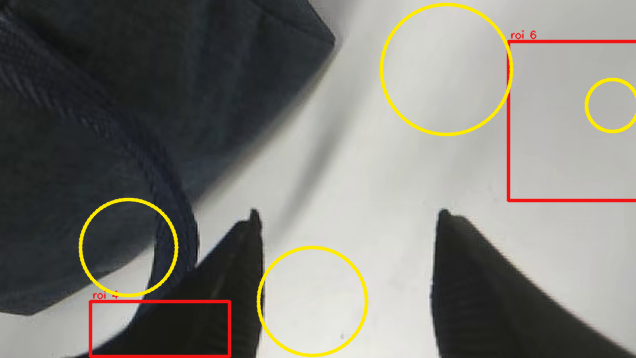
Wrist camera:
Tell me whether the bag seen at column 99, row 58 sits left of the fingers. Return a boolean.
True
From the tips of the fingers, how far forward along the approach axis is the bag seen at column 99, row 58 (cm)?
Around 5.2 cm.
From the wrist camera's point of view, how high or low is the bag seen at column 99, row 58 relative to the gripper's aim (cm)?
3.0 cm up.
